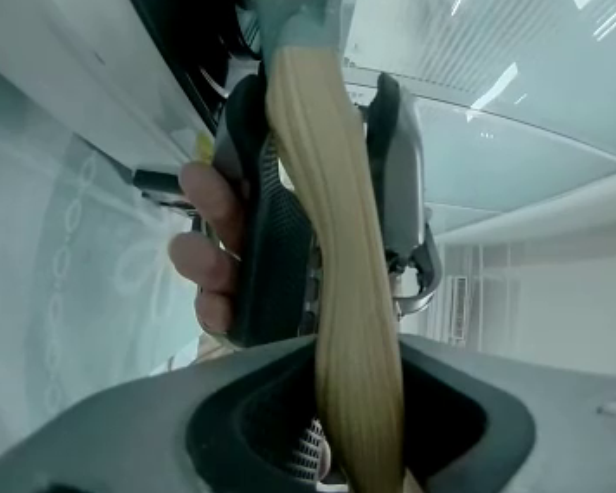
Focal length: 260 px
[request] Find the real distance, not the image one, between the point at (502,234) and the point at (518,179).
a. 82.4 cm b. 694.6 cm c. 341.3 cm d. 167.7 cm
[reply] d
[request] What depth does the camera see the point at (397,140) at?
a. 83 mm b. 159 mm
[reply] a
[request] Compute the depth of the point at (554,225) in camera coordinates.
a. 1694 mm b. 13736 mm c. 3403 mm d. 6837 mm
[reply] a
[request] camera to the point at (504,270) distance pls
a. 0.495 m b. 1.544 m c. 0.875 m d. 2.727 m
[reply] d
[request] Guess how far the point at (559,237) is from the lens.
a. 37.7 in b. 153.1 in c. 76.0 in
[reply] c
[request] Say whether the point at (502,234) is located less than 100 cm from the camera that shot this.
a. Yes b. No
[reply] b
